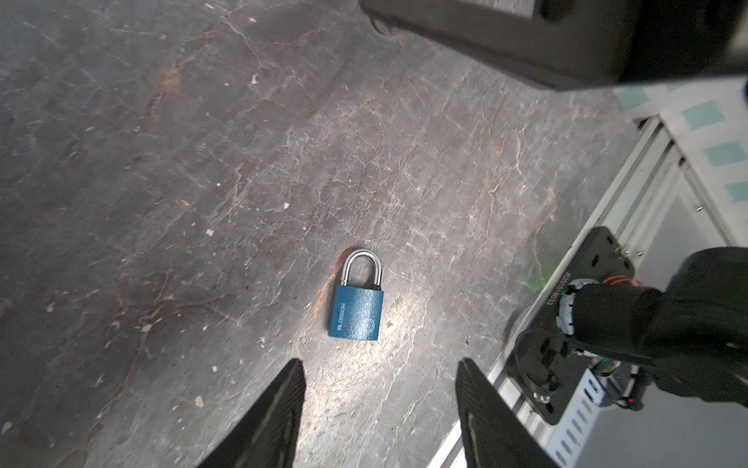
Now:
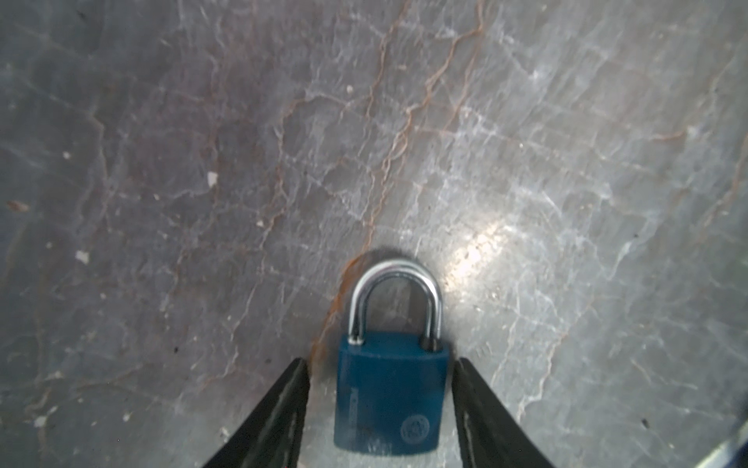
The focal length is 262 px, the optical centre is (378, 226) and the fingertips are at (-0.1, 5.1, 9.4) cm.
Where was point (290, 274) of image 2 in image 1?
[314, 253]
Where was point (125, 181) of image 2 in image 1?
[244, 200]
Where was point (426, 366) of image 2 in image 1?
[375, 294]
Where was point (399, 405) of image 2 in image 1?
[362, 312]
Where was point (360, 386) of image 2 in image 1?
[346, 302]
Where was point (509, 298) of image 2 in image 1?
[409, 275]
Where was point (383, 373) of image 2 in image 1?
[357, 296]
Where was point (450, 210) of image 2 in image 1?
[386, 233]
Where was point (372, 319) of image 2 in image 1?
[350, 279]
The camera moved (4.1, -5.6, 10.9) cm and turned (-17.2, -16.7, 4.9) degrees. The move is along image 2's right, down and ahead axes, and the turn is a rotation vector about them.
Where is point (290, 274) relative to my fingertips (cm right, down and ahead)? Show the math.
Match in image 1: (314, 253)
Lens distortion: small
Corrected for the turn = (314, 253) rotated by (17.2, 16.7, -4.9) degrees = (391, 175)
Shift in x = 391 - 290 = 101 px
Pixels from centre = 391 - 378 = 13 px
Depth = (focal length × move right - pixels from centre × move ahead) / shift = (262 × 4.1 - 13 × 10.9) / 101 = (1074.2 - 141.7) / 101 = 932.5 / 101 = 9.2 cm
Right of the camera = (x - centre x) × depth / focal length = (290 - 378) × 9.2 / 262 = -3.1 cm
Down from the camera = (y - centre y) × depth / focal length = (274 - 226) × 9.2 / 262 = 1.7 cm
Offset = (right, down, depth) - fingertips = (-3.1, 1.7, 9.2) - (-0.1, 5.1, 9.4) = (-3.0, -3.4, -0.2) cm
Would closing now pinch that exact spot? no
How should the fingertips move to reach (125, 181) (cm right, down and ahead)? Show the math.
Match in image 1: (244, 200)
Lens distortion: small
Corrected for the turn = (244, 200) rotated by (17.2, 16.7, -4.9) degrees = (320, 131)
Shift in x = 320 - 125 = 195 px
Pixels from centre = 320 - 378 = -58 px
Depth = (focal length × move right - pixels from centre × move ahead) / shift = (262 × 4.1 - (-58) × 10.9) / 195 = (1074.2 - (-632.2)) / 195 = 1706.4 / 195 = 8.8 cm
Right of the camera = (x - centre x) × depth / focal length = (125 - 378) × 8.8 / 262 = -8.5 cm
Down from the camera = (y - centre y) × depth / focal length = (181 - 226) × 8.8 / 262 = -1.5 cm
Offset = (right, down, depth) - fingertips = (-8.5, -1.5, 8.8) - (-0.1, 5.1, 9.4) = (-8.4, -6.6, -0.6) cm
Would closing now pinch that exact spot? no
